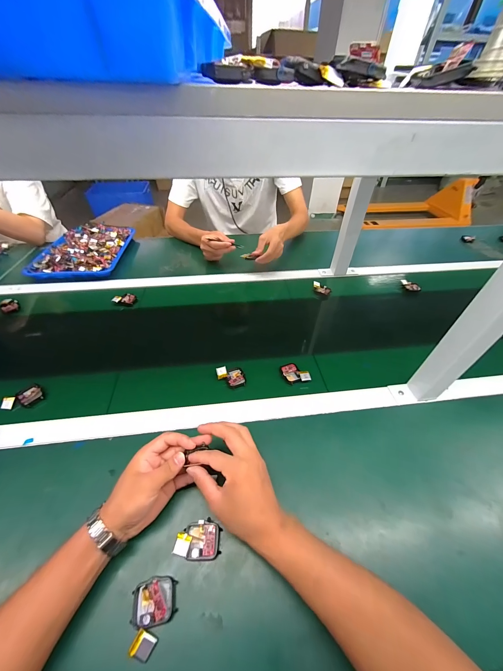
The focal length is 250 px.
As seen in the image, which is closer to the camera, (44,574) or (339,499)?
(44,574)

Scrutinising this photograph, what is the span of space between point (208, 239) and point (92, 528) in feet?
2.186

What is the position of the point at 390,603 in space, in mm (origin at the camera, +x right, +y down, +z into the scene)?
(136, 260, 245)

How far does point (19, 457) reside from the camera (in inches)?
15.30

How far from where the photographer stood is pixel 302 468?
15.20 inches

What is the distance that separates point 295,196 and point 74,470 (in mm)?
972

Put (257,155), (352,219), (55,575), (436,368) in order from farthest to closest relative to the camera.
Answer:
(352,219) > (436,368) > (55,575) > (257,155)

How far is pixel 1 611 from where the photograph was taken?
241 mm

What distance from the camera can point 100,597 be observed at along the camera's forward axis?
0.932 feet

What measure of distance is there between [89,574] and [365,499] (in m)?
0.351

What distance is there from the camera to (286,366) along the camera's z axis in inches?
20.24

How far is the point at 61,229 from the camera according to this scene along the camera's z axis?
1.034 metres

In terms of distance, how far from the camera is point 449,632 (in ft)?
0.905

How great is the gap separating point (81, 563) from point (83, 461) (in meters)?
0.148

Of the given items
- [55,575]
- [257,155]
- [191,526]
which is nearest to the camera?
[257,155]

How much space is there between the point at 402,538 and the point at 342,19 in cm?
270.2

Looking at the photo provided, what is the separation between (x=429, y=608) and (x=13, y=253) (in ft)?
4.136

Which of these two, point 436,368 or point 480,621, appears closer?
point 480,621

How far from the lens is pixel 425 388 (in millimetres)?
441

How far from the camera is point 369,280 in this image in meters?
0.752

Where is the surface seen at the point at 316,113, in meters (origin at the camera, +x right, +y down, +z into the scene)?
(0.049, -0.166, 0.188)

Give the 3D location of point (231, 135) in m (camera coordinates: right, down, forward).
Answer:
(-0.016, -0.156, 0.197)
